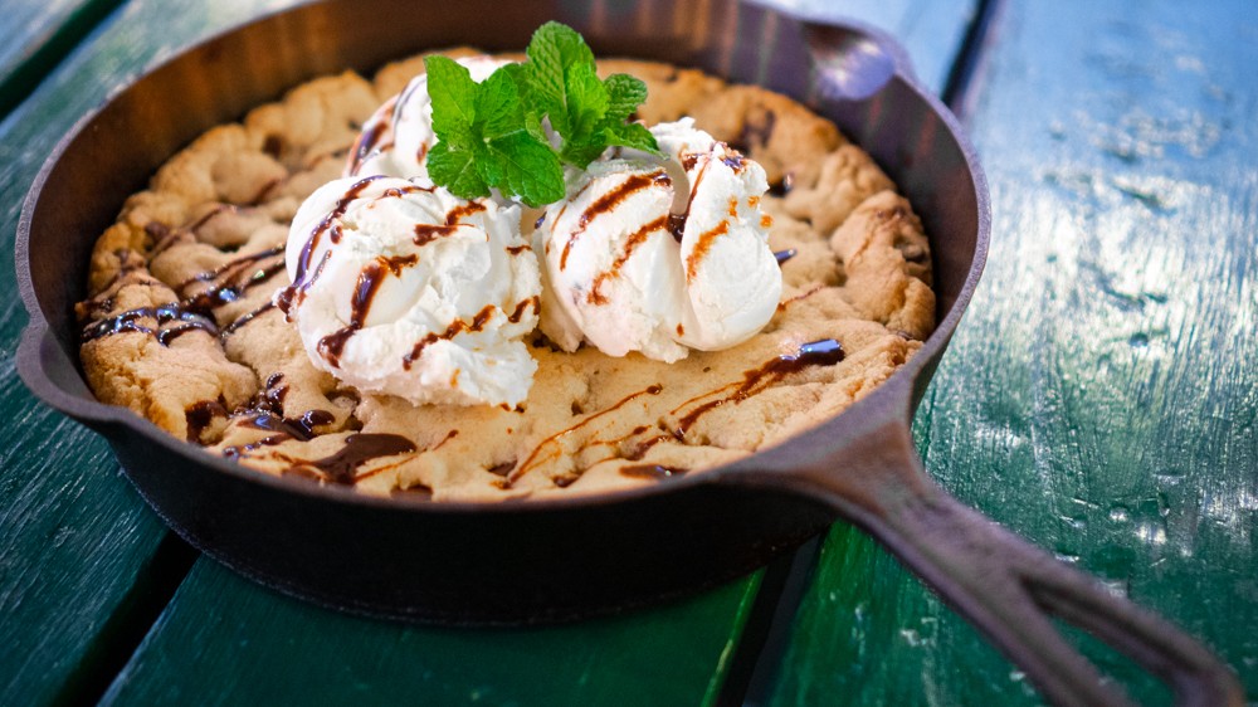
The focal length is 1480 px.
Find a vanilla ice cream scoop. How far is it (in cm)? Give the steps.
Location: (413, 292)
Edges: (292, 229), (536, 365)
Size in the image = √((536 - 292)² + (365 - 229)²) = 279 px
True size ≈ 6.2 cm
Distance from the camera = focal length · true size / size in the image = 1480 · 6.2 / 279 = 32.9 cm
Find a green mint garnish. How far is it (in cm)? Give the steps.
Location: (522, 113)
Edges: (429, 154), (645, 91)
Size in the image = √((645 - 429)² + (154 - 91)²) = 225 px
True size ≈ 5.3 cm
Distance from the camera = focal length · true size / size in the image = 1480 · 5.3 / 225 = 34.9 cm
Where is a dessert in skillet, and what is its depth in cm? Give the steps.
Location: (506, 277)
Edges: (78, 308), (927, 258)
Size in the image = √((927 - 78)² + (308 - 258)²) = 850 px
True size ≈ 19.6 cm
Distance from the camera = focal length · true size / size in the image = 1480 · 19.6 / 850 = 34.1 cm
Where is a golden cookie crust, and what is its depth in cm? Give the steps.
Location: (581, 401)
Edges: (84, 320), (934, 301)
Size in the image = √((934 - 84)² + (320 - 301)²) = 850 px
True size ≈ 20.2 cm
Distance from the camera = focal length · true size / size in the image = 1480 · 20.2 / 850 = 35.2 cm
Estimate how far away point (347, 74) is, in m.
0.446
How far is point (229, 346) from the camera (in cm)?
35.5
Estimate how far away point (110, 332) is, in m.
0.345
